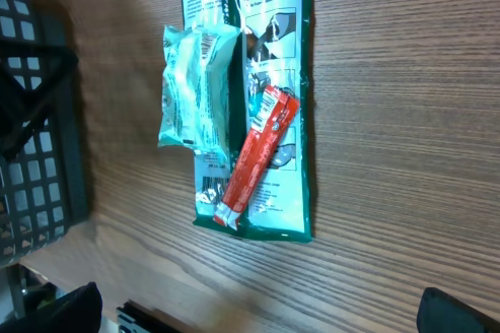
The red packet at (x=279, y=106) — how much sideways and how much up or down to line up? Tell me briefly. Adjust 0.015 meters to the right and 0.014 meters up.
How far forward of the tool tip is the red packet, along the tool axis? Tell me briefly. 0.207 meters.
